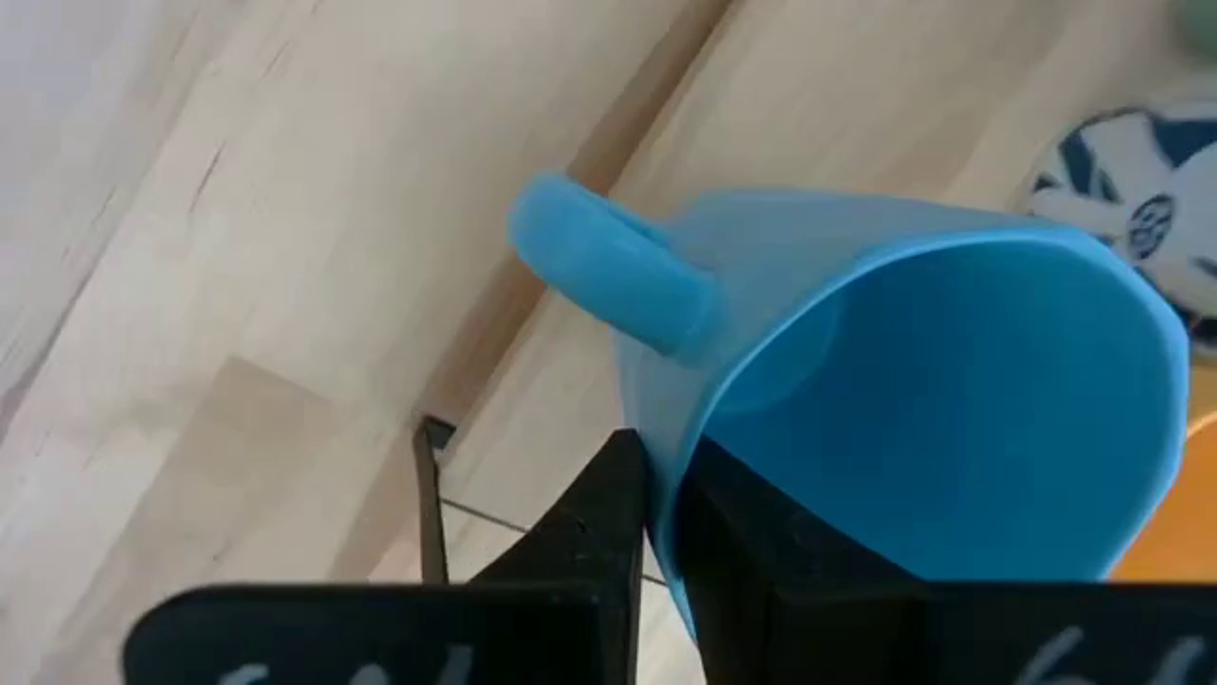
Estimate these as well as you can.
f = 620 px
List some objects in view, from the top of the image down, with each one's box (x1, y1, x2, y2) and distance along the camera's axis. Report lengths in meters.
- blue and white bowl: [1029, 99, 1217, 358], 0.192 m
- orange cup: [1112, 365, 1217, 582], 0.202 m

